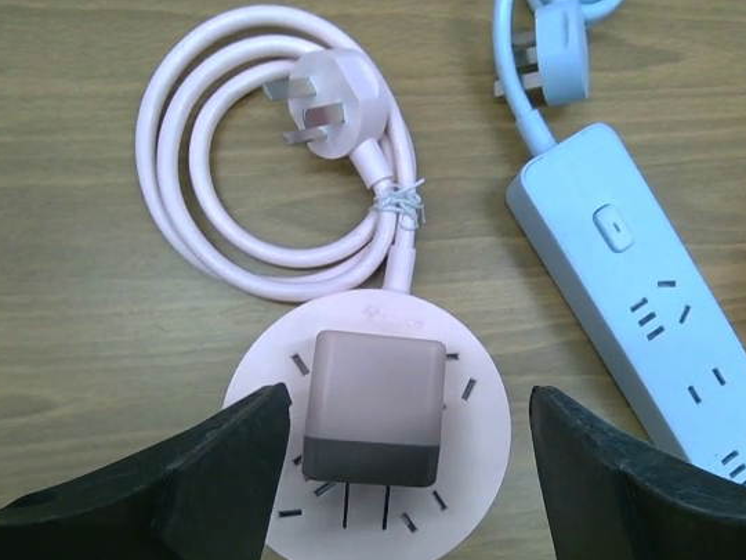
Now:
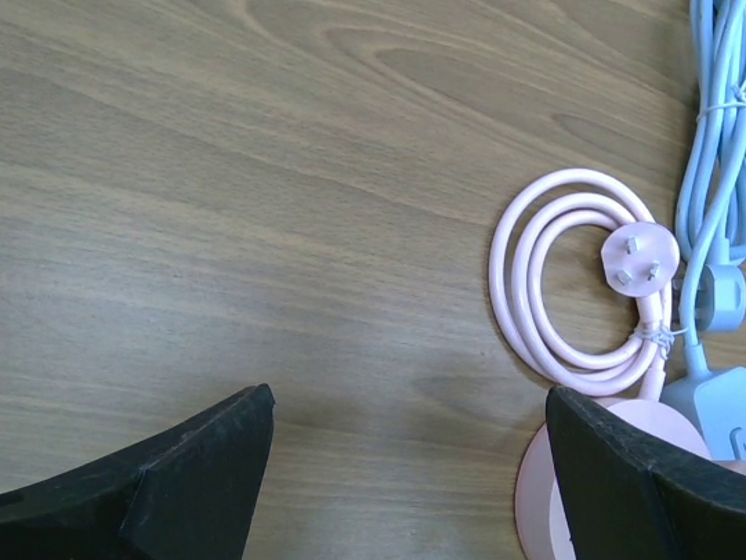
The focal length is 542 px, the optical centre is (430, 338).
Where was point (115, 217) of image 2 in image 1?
out of view
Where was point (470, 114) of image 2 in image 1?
out of view
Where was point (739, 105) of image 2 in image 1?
out of view
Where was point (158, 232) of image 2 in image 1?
out of view
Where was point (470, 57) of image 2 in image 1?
out of view
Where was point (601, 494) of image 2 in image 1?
on the gripper
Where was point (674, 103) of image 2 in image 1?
out of view
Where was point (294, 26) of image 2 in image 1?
out of view
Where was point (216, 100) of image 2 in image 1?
out of view
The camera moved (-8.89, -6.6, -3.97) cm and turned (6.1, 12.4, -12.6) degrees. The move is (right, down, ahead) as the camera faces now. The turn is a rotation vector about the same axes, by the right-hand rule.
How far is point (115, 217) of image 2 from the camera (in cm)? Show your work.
Same point in image 1: out of view, so can't triangulate
Estimated depth ≈ 19.8 cm
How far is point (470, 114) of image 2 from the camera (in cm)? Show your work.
Same point in image 1: out of view, so can't triangulate
Estimated depth ≈ 25.8 cm
